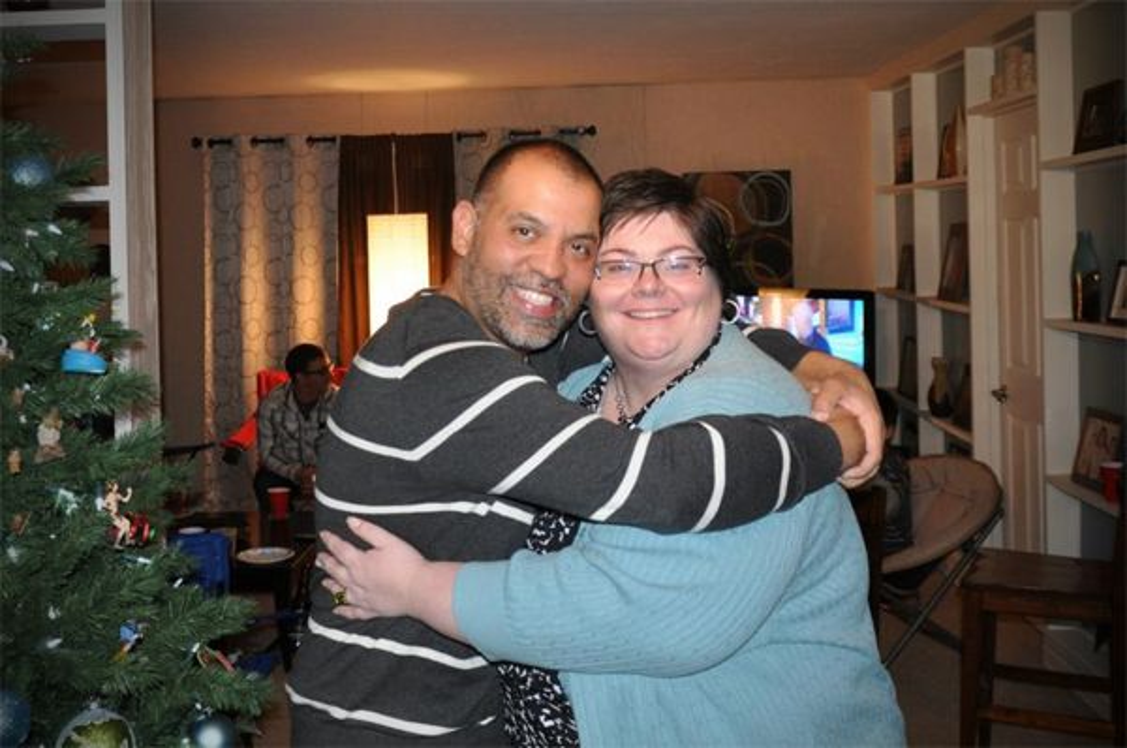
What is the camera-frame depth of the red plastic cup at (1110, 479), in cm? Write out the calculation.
Edge pixels: (1111, 461), (1111, 502)
Physical span across the view: about 15.0 cm
Apparent span = 502 - 461 = 41 px
Focal length: about 1110 px
Depth = focal length * physical span / apparent span = 1110 * 15.0 / 41 = 406.1 cm
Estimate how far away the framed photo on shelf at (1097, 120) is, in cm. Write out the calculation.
Edge pixels: (1099, 84), (1099, 149)
Physical span across the view: about 24.4 cm
Apparent span = 149 - 84 = 65 px
Depth = focal length * physical span / apparent span = 1110 * 24.4 / 65 = 416.7 cm
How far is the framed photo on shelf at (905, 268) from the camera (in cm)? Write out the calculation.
Edge pixels: (905, 243), (905, 291)
Physical span across the view: about 30.2 cm
Apparent span = 291 - 243 = 48 px
Depth = focal length * physical span / apparent span = 1110 * 30.2 / 48 = 698.4 cm
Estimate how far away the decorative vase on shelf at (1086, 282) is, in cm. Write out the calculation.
Edge pixels: (1086, 230), (1086, 322)
Physical span across the view: about 35.4 cm
Apparent span = 322 - 230 = 92 px
Depth = focal length * physical span / apparent span = 1110 * 35.4 / 92 = 427.1 cm
